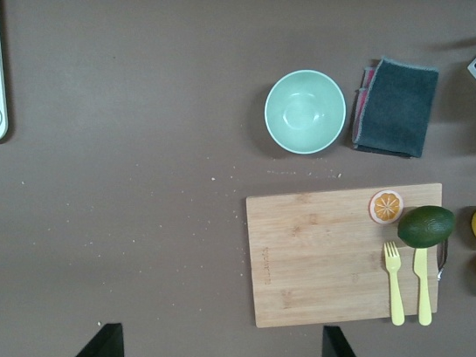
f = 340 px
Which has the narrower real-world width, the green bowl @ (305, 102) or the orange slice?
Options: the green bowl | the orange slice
the orange slice
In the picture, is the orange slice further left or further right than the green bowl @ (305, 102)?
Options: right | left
right
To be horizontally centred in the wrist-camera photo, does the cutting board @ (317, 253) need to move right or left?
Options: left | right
left
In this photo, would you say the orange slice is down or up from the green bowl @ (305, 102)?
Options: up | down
down
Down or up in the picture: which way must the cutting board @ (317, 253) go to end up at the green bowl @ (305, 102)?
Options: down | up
up
